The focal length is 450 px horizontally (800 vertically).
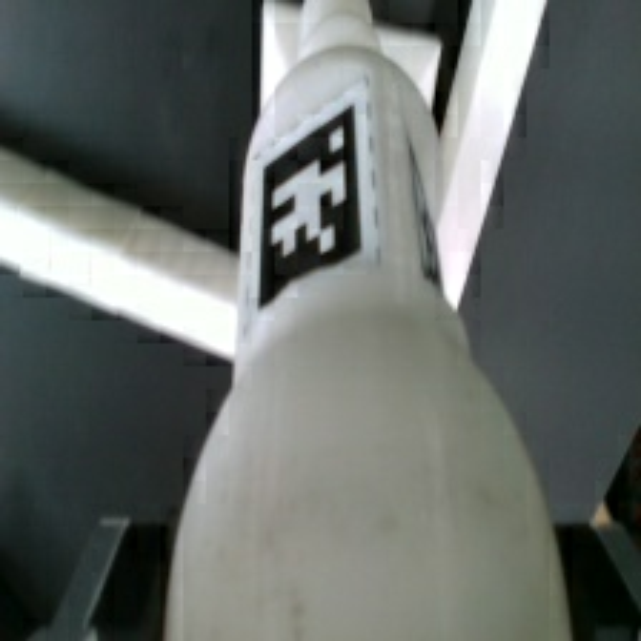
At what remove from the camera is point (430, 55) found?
0.217 m

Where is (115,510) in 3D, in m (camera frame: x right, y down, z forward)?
(-0.153, 0.081, 0.333)

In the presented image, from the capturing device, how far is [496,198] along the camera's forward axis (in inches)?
9.98

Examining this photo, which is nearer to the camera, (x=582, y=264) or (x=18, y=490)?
(x=582, y=264)

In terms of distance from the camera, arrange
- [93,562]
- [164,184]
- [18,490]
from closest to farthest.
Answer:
[93,562] → [164,184] → [18,490]

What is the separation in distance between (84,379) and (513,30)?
275 millimetres

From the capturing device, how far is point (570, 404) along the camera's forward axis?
0.973 feet

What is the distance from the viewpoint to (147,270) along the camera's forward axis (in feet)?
0.775

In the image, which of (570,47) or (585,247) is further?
(585,247)

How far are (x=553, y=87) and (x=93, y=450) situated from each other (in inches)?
12.38

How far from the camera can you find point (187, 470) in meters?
0.320

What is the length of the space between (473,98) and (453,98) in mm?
23

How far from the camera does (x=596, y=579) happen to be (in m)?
0.082

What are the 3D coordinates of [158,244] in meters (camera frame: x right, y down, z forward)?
(-0.089, -0.021, 0.244)

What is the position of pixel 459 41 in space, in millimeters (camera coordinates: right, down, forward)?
(67, -78, 228)

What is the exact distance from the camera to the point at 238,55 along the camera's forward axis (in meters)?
0.232

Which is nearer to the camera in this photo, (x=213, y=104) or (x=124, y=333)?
(x=213, y=104)

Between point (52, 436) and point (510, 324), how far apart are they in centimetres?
30.6

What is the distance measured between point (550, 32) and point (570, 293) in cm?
9.1

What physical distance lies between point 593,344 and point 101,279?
0.289 m

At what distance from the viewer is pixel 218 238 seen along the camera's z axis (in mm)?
264

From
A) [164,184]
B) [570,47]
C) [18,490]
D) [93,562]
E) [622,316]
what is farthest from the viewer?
[18,490]

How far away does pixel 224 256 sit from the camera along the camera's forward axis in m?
0.249
